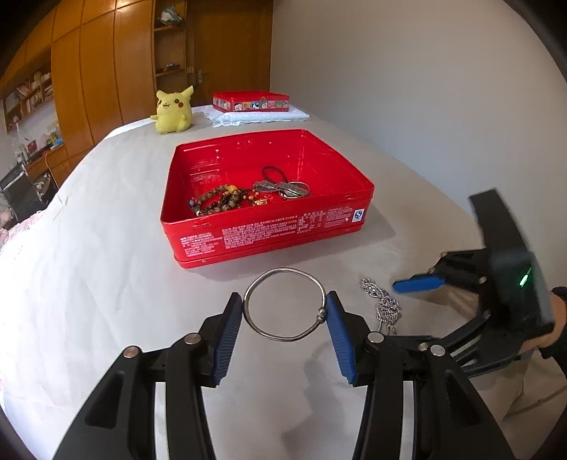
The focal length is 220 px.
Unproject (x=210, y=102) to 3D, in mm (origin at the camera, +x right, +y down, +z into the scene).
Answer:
(-892, -1684, 2153)

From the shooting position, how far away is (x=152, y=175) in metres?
0.377

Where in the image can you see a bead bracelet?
[220,201]

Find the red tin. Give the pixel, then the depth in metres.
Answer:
[266,237], 0.236 metres

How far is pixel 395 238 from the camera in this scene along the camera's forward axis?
0.281m

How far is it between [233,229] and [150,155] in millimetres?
431

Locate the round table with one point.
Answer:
(88, 283)

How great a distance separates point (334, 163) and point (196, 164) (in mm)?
245

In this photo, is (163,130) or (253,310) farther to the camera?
(163,130)

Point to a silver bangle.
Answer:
(279,337)

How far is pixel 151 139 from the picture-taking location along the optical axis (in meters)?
0.549

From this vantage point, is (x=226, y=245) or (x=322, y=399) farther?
(x=226, y=245)

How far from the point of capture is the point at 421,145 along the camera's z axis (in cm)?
87.7

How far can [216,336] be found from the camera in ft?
0.259

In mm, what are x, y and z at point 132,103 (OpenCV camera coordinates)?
(-1389, -1257, 1326)

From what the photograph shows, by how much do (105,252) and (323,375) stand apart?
12.23 inches

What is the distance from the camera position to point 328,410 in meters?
0.133

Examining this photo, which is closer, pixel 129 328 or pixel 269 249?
pixel 129 328

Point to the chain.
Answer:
(384, 306)

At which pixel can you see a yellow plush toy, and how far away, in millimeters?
[174,111], 524 millimeters

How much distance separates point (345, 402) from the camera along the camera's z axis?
5.41 inches

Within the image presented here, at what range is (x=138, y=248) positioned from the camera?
0.789ft

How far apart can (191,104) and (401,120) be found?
2294mm
